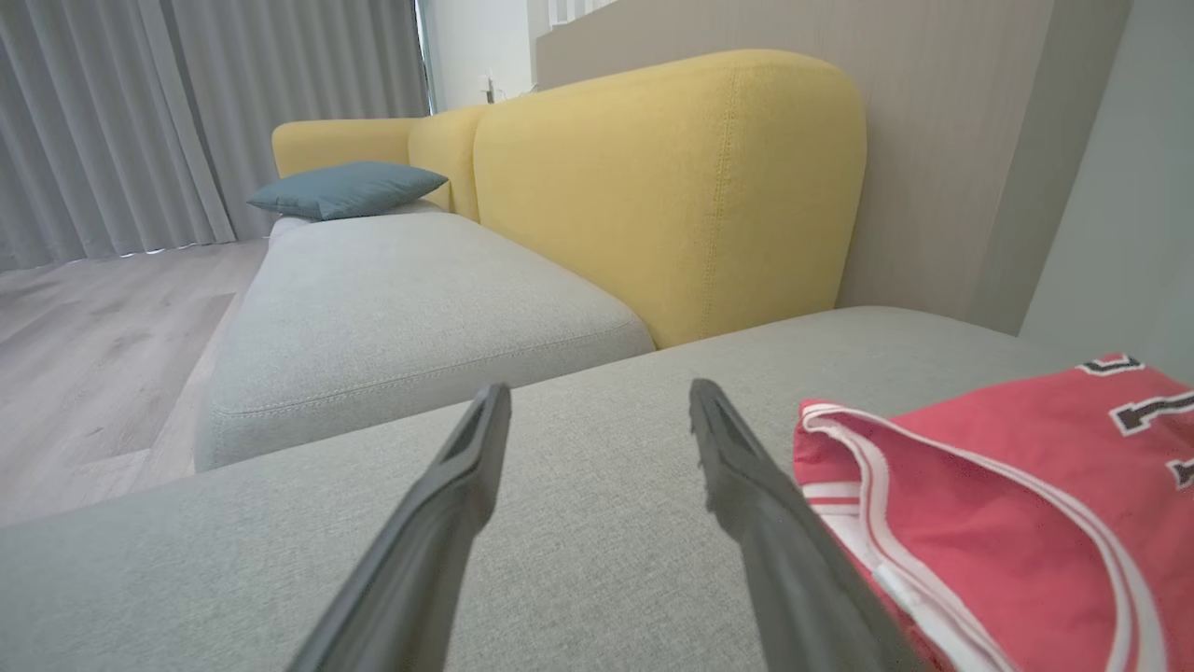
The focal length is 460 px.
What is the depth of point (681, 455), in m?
0.289
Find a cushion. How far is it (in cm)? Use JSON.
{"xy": [180, 580], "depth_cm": 21.7}
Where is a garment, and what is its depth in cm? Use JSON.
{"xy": [1005, 500], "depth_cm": 19.2}
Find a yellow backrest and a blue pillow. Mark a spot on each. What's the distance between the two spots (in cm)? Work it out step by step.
Yellow backrest: pixel (669, 174), depth ≈ 61.3 cm
Blue pillow: pixel (354, 189), depth ≈ 140.0 cm
Gap in the image plane ≈ 89.2 cm
Depth gap = 140.0 - 61.3 = 78.7 cm
Straight-line distance = sqrt(gap in the image plane^2 + depth gap^2) = sqrt(89.2^2 + 78.7^2) = 119.0 cm
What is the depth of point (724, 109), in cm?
54.8
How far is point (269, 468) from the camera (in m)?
0.314
